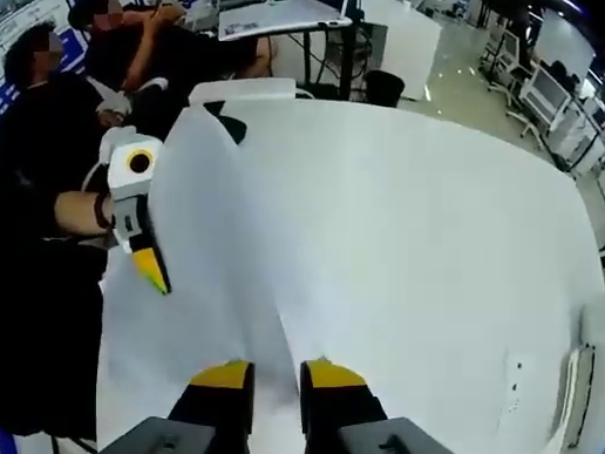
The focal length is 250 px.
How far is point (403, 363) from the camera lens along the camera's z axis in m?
0.229

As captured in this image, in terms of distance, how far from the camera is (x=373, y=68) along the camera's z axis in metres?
1.498

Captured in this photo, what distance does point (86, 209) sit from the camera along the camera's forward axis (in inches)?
10.87

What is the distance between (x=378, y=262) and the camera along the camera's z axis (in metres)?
0.285

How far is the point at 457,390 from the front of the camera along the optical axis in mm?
207

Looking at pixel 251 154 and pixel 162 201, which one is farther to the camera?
pixel 251 154

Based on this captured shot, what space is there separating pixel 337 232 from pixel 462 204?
0.711 ft

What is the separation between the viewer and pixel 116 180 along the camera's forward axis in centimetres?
19.5

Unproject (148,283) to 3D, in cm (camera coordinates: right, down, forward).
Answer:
(-18.9, 6.6, 25.5)

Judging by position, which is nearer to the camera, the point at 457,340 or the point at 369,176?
the point at 457,340

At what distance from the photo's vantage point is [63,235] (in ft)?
1.043

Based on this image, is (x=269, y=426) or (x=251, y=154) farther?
(x=251, y=154)

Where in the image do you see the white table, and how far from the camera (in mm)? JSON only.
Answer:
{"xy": [463, 261], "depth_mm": 286}

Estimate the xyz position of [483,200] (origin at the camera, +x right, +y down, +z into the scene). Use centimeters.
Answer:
(30.9, -5.4, 33.6)

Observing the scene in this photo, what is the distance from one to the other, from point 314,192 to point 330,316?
6.34 inches

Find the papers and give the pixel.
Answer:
(240, 224)

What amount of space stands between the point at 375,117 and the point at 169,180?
14.45 inches

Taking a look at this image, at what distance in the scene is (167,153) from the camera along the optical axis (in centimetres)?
21.4
